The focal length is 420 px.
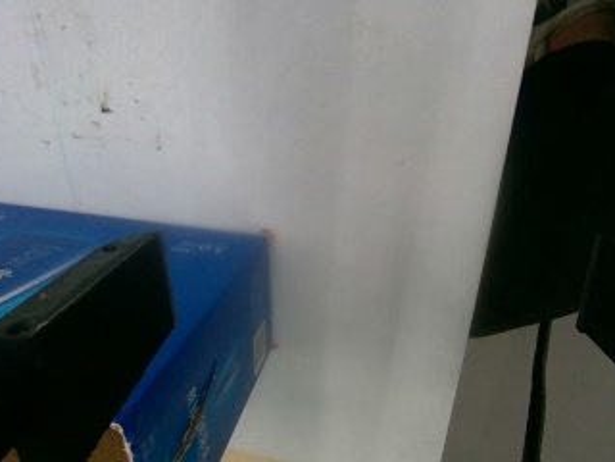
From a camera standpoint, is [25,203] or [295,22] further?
[25,203]

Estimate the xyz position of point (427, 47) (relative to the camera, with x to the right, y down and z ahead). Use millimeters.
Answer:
(66, -101, 225)

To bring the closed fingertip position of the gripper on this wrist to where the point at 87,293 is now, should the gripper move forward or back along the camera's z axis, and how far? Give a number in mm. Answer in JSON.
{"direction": "back", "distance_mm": 44}

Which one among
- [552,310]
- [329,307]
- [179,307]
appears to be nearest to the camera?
[179,307]

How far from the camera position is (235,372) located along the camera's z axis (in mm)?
251

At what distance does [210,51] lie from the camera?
254 millimetres

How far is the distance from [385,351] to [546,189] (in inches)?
7.64

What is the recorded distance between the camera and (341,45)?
0.235 meters

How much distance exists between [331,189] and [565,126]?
0.743ft

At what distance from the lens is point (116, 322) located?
0.253ft

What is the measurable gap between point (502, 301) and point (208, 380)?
0.284 metres

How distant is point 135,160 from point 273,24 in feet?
0.437

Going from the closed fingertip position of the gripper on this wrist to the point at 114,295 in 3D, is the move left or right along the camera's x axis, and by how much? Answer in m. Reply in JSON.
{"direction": "left", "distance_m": 0.051}

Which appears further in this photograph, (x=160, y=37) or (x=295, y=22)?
(x=160, y=37)

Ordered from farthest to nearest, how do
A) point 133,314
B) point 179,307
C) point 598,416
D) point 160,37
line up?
1. point 598,416
2. point 160,37
3. point 179,307
4. point 133,314

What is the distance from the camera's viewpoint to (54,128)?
299mm

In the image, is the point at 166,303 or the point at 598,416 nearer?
the point at 166,303

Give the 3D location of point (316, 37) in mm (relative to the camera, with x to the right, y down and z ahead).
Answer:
(5, -110, 237)

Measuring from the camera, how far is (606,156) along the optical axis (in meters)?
0.323

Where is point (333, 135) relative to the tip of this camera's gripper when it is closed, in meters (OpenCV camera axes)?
(0.000, -0.066, 0.143)

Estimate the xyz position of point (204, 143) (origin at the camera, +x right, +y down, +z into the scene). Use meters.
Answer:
(-0.067, -0.057, 0.277)

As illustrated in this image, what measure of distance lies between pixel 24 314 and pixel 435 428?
1.092 feet

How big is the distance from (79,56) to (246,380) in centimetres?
23.4

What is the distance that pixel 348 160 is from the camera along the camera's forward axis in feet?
0.851

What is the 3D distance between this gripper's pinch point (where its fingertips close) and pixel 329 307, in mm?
198

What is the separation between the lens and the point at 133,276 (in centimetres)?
8.2

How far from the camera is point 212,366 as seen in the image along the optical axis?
21.9 cm
